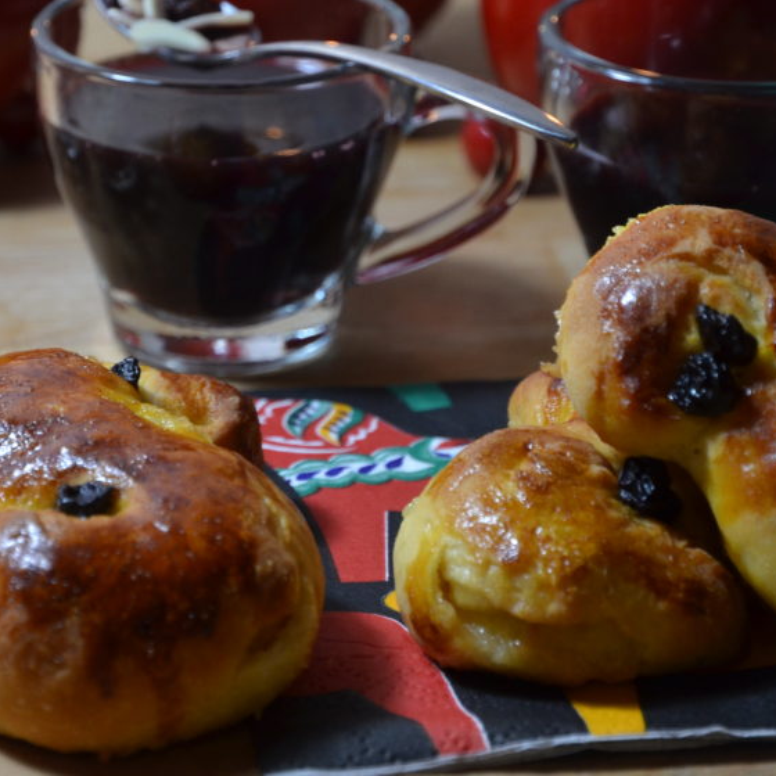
camera depth of the glass mug of mulled wine @ (244, 172) (cm): 42
the metal spoon @ (403, 71) depth (from camera) (cm): 42
the spot at pixel (617, 147) or the spot at pixel (570, 494) in front: spot at pixel (570, 494)
more distant of the spot at pixel (728, 390) / the spoon in mug @ (240, 42): spoon in mug @ (240, 42)
the spot at pixel (470, 613) z distance from camera (cm): 36
the spoon in mug @ (240, 42) distance from the metal spoon @ (403, 71) (cm): 4
Distance (the spot at pixel (617, 147), the glass mug of mulled wine @ (244, 172)) (cm): 6
